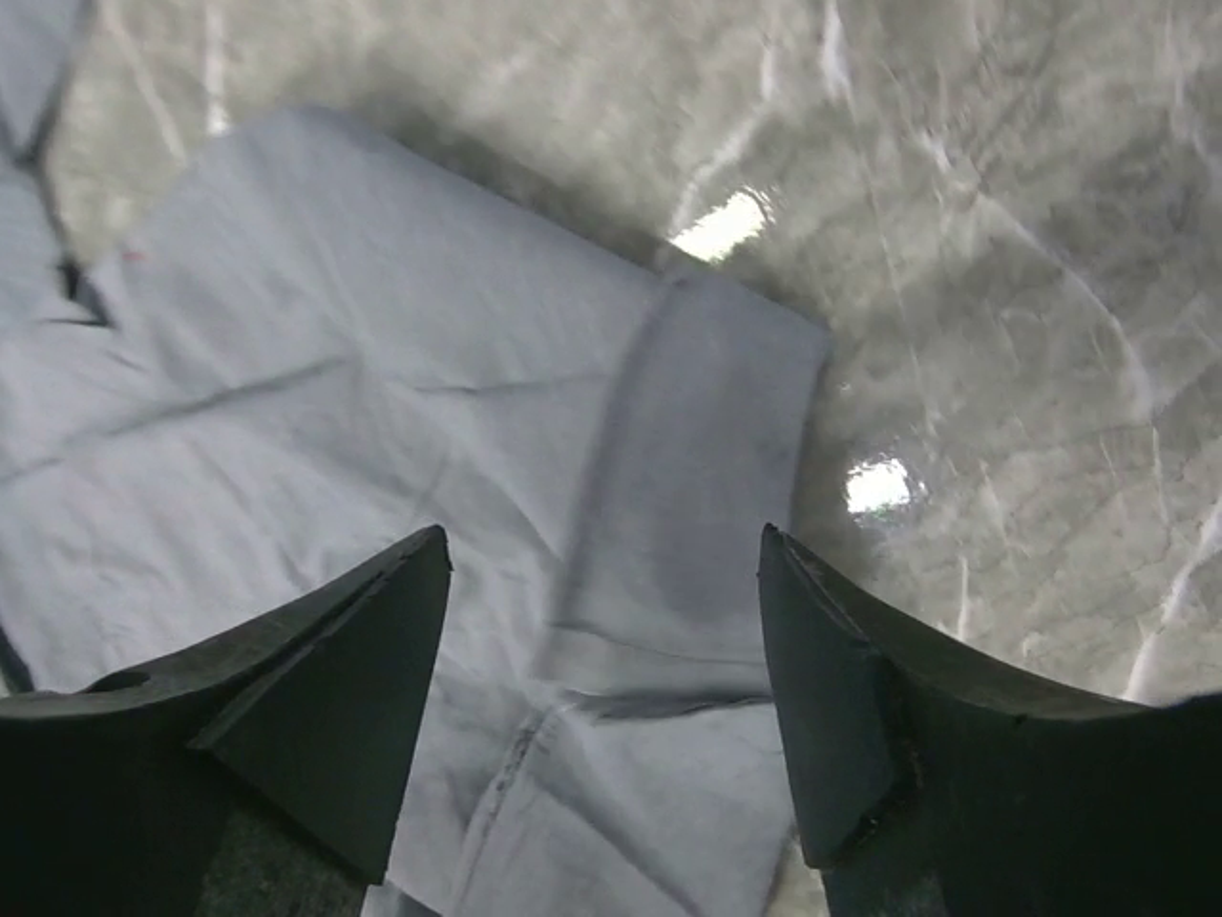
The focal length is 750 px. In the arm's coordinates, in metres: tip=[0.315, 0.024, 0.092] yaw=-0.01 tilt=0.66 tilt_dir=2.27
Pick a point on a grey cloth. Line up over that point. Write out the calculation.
Grey cloth: at (210, 409)
Going straight down, the gripper lands at: (732, 427)
Error right in the image ≈ -0.232 m
Error up in the image ≈ -0.030 m, after correcting for the viewing angle (in raw pixels, the point is above the landing spot)
Image right, in the arm's axes = (cos(yaw), sin(yaw)) = (cos(-0.01), sin(-0.01)) = (1.000, -0.010)
Image up, in the arm's axes = (-sin(yaw), cos(yaw)) = (0.010, 1.000)
Move = error right · image right + error up · image up = -0.232 · (1.000, -0.010) + (-0.030) · (0.010, 1.000) = (-0.232, -0.028) m
New position = tip + move = (0.315, 0.024) + (-0.232, -0.028) = (0.083, -0.004) m
Distance to move = √((-0.232)² + (-0.028)²) = 0.234 m
Lined up to begin with (within 0.02 m)? 0.234 ≥ 0.02, so no
